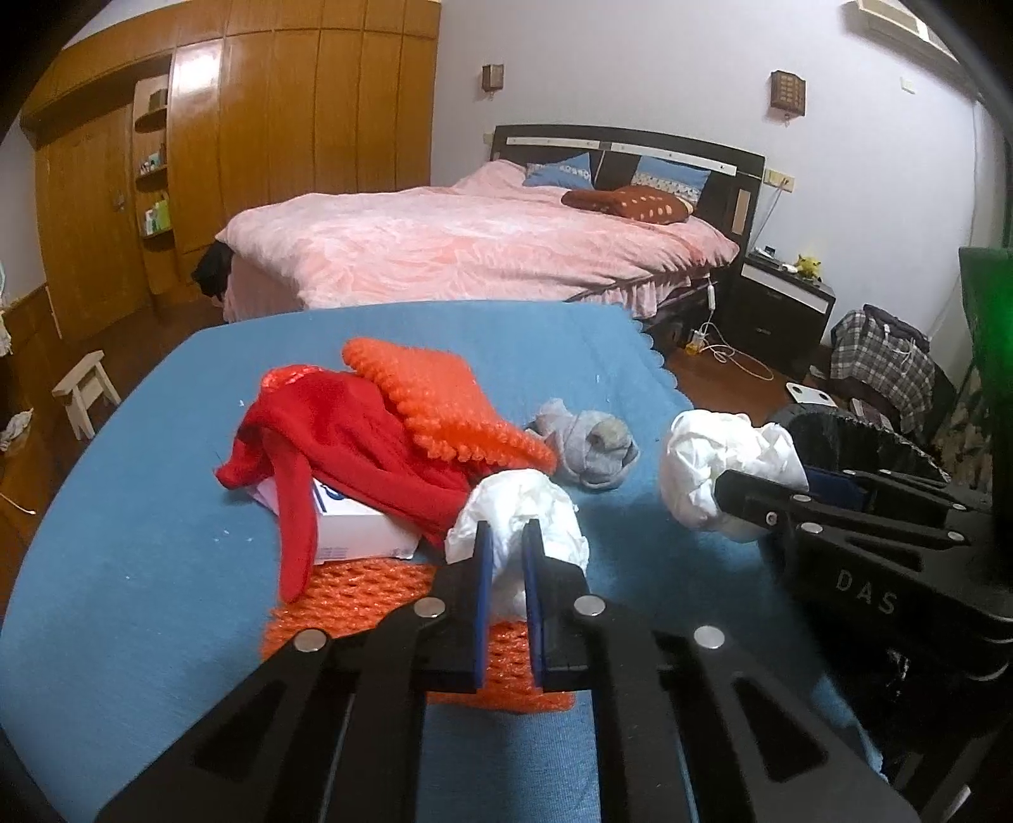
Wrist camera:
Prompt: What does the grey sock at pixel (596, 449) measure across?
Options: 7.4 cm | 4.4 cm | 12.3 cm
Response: 4.4 cm

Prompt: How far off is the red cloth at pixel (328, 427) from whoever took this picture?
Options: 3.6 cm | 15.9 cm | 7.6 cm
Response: 15.9 cm

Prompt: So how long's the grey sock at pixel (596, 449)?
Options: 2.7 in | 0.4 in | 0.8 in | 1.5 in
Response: 2.7 in

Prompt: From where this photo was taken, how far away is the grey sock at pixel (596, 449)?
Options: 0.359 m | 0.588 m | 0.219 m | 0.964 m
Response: 0.219 m

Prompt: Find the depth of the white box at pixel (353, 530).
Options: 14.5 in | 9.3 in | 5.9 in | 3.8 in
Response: 5.9 in

